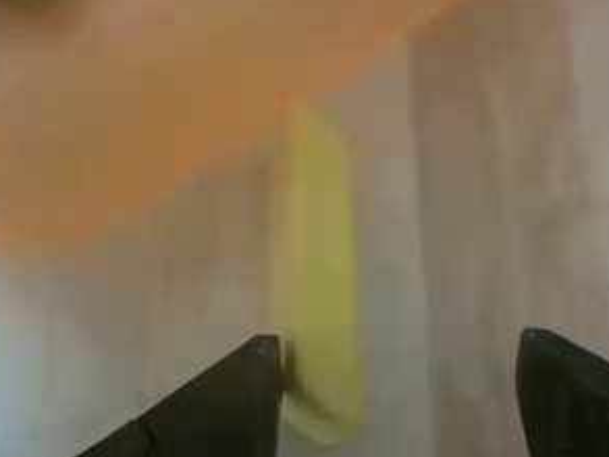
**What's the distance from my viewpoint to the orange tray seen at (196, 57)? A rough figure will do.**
14 cm or so.

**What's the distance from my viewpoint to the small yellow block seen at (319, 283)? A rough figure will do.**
13 cm or so.

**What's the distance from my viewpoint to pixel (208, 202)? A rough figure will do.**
13 cm or so.

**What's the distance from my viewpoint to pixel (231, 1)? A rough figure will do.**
15 cm or so.

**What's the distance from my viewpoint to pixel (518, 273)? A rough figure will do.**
15 cm or so.

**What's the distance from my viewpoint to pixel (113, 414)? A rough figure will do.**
12 cm or so.

